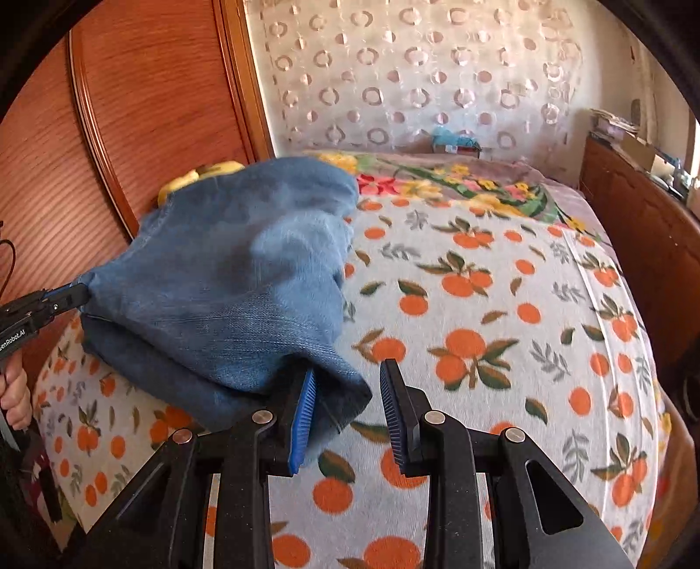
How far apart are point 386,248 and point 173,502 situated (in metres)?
0.28

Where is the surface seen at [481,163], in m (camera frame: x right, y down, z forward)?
(0.613, -0.625, 1.021)

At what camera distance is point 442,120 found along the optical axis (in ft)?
4.79

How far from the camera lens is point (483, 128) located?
4.523ft

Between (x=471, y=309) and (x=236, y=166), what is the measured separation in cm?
91.3

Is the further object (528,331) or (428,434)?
(528,331)

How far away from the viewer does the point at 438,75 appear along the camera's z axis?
1.23m

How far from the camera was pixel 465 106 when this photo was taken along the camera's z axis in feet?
4.34

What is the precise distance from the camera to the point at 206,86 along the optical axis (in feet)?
2.26

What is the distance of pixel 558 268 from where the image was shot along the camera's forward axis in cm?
24.1

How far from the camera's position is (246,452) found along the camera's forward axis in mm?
63

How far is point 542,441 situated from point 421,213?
0.959 feet

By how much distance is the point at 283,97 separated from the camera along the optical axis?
160.2cm

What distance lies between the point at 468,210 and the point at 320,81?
72.65 inches

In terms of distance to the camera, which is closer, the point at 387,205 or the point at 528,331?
the point at 528,331

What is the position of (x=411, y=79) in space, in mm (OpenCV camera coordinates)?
(417, -1434, 1298)

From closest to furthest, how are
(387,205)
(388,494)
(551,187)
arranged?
(388,494)
(387,205)
(551,187)

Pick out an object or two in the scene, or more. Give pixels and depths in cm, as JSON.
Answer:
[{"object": "bed", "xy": [503, 307], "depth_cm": 22.0}]
